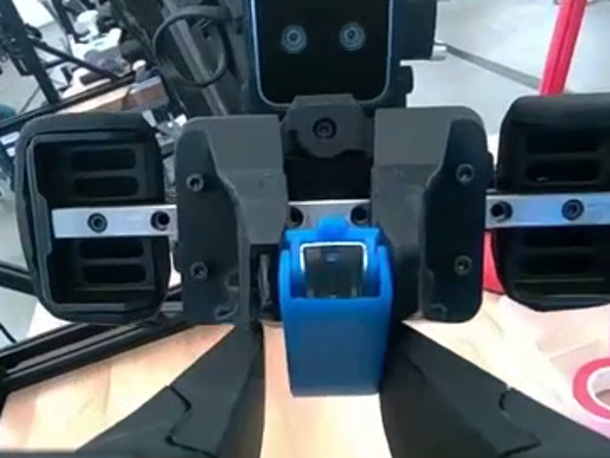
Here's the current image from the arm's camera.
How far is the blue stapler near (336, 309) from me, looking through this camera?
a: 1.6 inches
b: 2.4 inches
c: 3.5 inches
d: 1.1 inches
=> c: 3.5 inches
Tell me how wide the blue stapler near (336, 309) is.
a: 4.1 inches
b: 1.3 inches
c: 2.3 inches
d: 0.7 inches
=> d: 0.7 inches
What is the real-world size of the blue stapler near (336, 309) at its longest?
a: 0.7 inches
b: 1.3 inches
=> b: 1.3 inches
